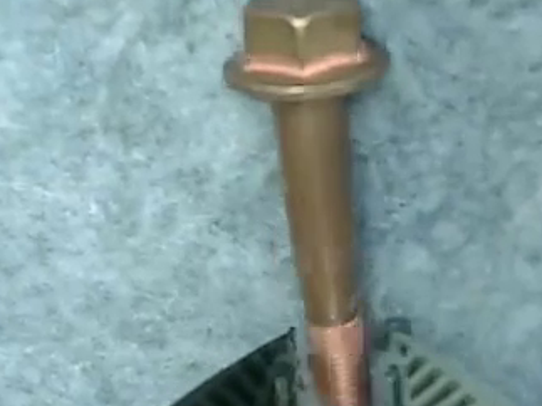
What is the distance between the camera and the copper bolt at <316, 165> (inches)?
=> 4.0 inches.
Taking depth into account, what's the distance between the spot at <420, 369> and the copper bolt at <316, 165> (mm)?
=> 36 millimeters.
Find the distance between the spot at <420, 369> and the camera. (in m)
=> 0.111 meters.
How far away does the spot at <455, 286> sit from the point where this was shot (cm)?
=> 11.7 centimeters.
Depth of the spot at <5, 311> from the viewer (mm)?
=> 149 millimeters.
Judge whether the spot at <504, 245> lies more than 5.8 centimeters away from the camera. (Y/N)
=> Y.
